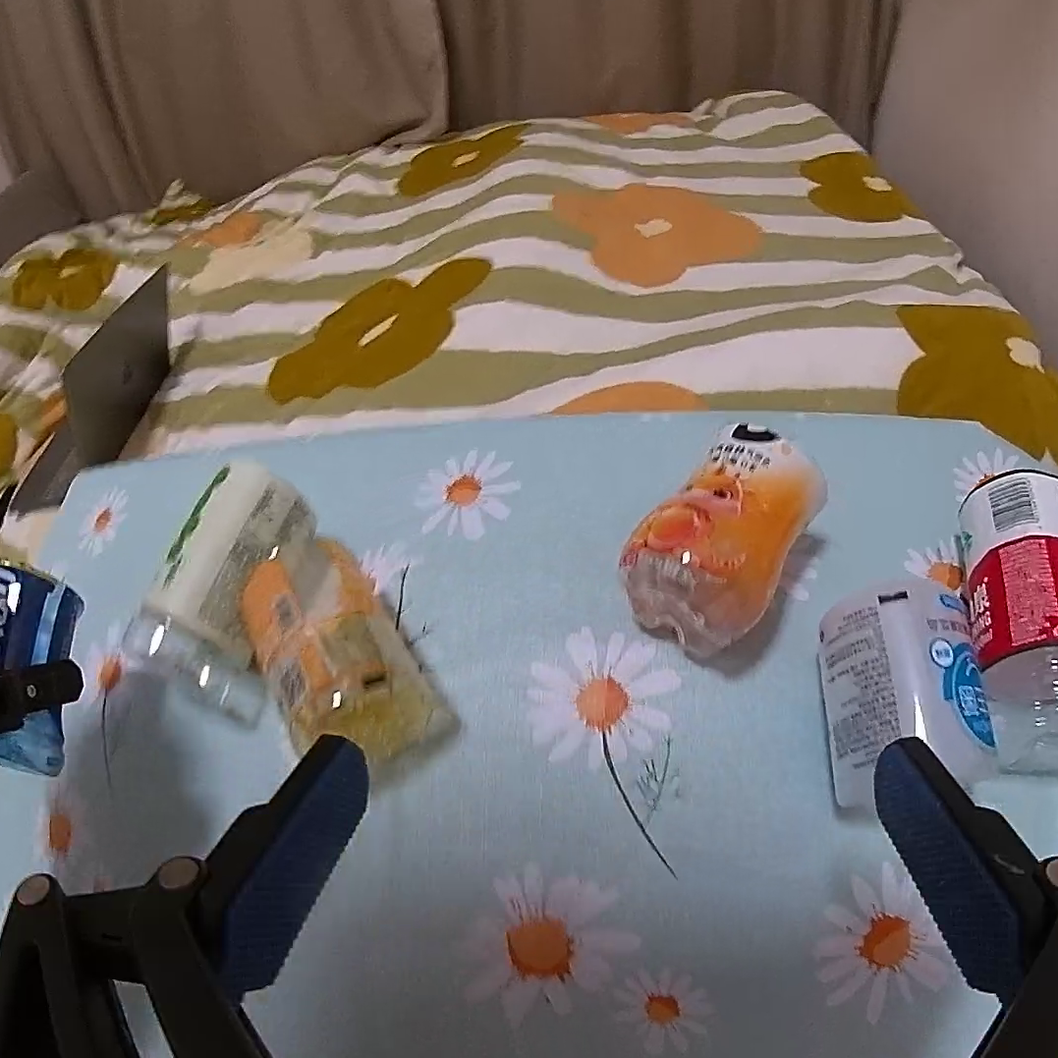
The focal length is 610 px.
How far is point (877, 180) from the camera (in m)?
0.792
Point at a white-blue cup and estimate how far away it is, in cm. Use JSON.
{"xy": [900, 680], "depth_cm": 18.5}
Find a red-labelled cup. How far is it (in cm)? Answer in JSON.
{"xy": [1038, 620], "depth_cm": 19.5}
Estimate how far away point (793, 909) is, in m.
0.199
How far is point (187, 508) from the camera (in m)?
0.313
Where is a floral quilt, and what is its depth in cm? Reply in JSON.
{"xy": [615, 246], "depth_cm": 72.2}
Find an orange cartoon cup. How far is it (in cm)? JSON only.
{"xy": [713, 542], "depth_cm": 21.4}
